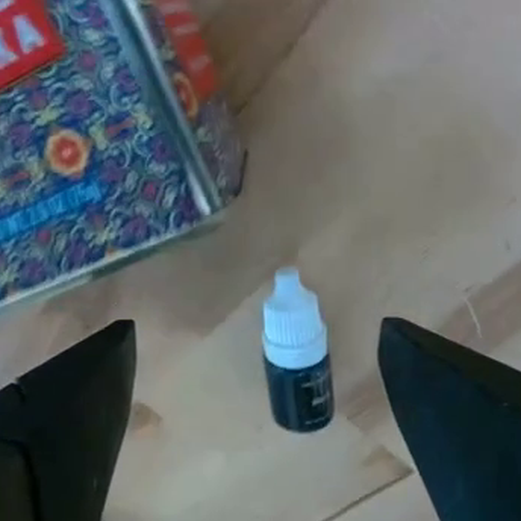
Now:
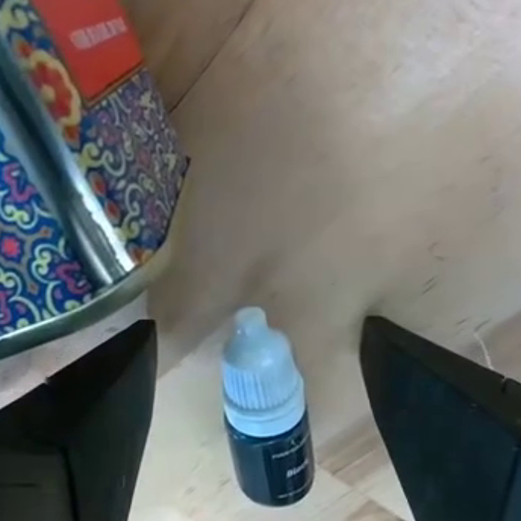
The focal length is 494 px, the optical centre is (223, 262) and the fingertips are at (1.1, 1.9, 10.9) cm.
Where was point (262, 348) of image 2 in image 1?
[295, 294]
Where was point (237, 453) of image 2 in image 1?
[271, 384]
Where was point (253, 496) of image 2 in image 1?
[283, 421]
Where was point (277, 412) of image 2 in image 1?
[305, 349]
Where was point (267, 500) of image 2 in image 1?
[294, 425]
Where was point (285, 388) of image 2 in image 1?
[313, 331]
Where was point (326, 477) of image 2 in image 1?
[343, 420]
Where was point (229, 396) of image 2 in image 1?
[268, 336]
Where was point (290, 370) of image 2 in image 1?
[316, 318]
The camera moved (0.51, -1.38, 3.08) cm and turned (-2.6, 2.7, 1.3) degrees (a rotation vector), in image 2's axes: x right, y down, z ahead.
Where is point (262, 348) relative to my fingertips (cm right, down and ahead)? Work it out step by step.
In image 1: (295, 294)
Lens distortion: small
Corrected for the turn = (295, 294) rotated by (2.6, -2.7, -1.3) degrees = (272, 270)
Shift in y = 270 - 348 = -78 px
Pixels from centre = 270 - 262 = 8 px
Depth = (focal length × move down - pixels from centre × move ahead) / shift = (494 × (-1.38) - 8 × 3.08) / (-78) = (-681.72 - 24.64) / (-78) = -706.36 / (-78) = 9.1 cm
Right of the camera = (x - centre x) × depth / focal length = (262 - 223) × 9.1 / 494 = 0.7 cm
Down from the camera = (y - centre y) × depth / focal length = (348 - 262) × 9.1 / 494 = 1.6 cm
Offset = (right, down, depth) - fingertips = (0.7, 1.6, 9.1) - (1.1, 1.9, 10.9) = (-0.4, -0.3, -1.8) cm
Between the fingers? yes
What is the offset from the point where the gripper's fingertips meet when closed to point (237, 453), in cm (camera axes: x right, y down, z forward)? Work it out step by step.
In image 1: (271, 384)
Lens distortion: small
Corrected for the turn = (271, 384) rotated by (2.6, -2.7, -1.3) degrees = (250, 359)
Shift in y = 359 - 453 = -94 px
Pixels from centre = 359 - 262 = 97 px
Depth = (focal length × move down - pixels from centre × move ahead) / shift = (494 × (-1.38) - 97 × 3.08) / (-94) = (-681.72 - 298.76) / (-94) = -980.48 / (-94) = 10.4 cm
Right of the camera = (x - centre x) × depth / focal length = (237 - 223) × 10.4 / 494 = 0.3 cm
Down from the camera = (y - centre y) × depth / focal length = (453 - 262) × 10.4 / 494 = 4.0 cm
Offset = (right, down, depth) - fingertips = (0.3, 4.0, 10.4) - (1.1, 1.9, 10.9) = (-0.8, 2.1, -0.5) cm
Between the fingers? no
